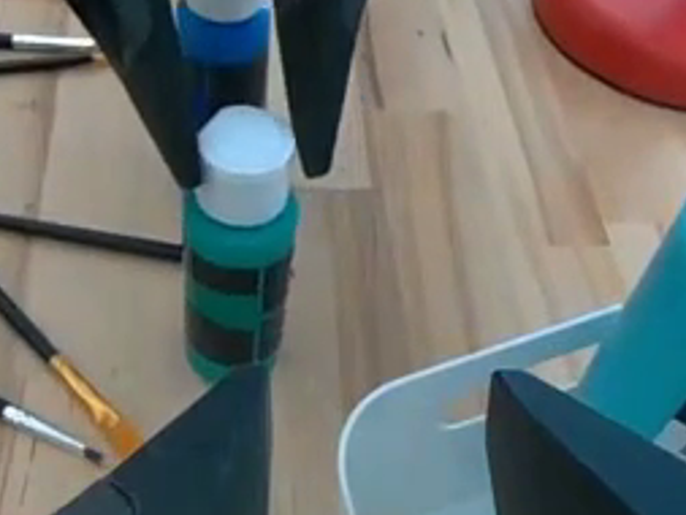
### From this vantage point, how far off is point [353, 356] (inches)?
Approximately 12.4 in.

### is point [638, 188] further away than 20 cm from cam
yes

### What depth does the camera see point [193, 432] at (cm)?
Close to 8.4 cm.

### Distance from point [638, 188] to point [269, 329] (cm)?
Roughly 19.8 cm.

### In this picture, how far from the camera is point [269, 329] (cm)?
Estimated at 27.5 cm.

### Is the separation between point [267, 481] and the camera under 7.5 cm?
no

